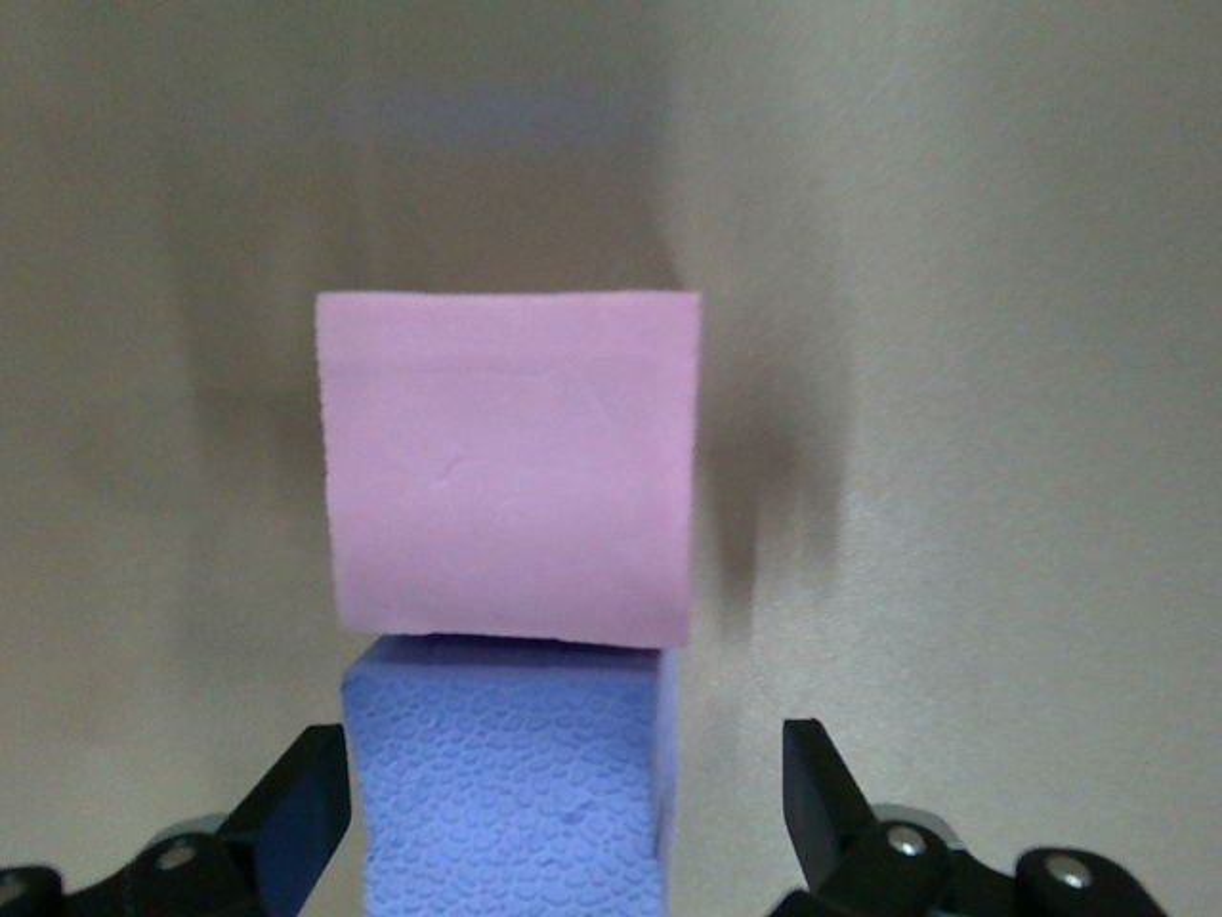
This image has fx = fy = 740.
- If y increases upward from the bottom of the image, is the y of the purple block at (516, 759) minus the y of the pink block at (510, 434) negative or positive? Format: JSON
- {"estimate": "negative"}
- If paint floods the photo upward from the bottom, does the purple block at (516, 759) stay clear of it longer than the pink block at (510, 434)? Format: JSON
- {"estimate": "no"}
